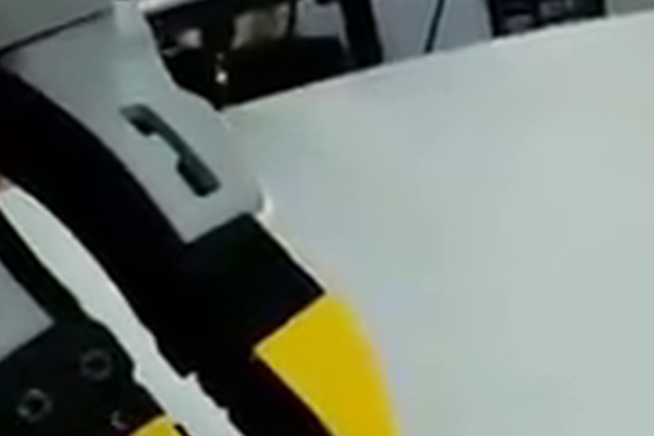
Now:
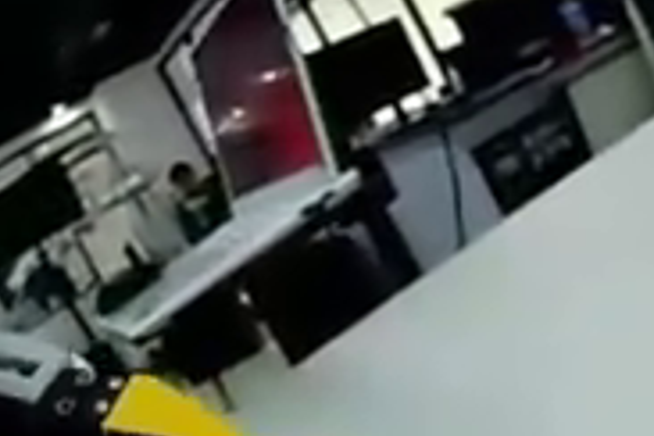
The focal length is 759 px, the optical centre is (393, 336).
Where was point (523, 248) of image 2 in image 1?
[506, 71]
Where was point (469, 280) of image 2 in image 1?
[438, 82]
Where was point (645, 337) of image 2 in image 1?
[585, 169]
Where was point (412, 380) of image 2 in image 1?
[332, 147]
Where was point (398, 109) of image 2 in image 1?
out of view
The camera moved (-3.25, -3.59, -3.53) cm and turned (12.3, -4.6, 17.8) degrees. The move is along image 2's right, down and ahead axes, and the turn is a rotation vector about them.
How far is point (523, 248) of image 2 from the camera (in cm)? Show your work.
Same point in image 1: (506, 71)
Lens distortion: too large to triangulate
Depth by eye ≈ 66.5 cm
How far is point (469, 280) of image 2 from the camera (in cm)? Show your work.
Same point in image 1: (438, 82)
Lens distortion: too large to triangulate
Depth by eye ≈ 65.4 cm
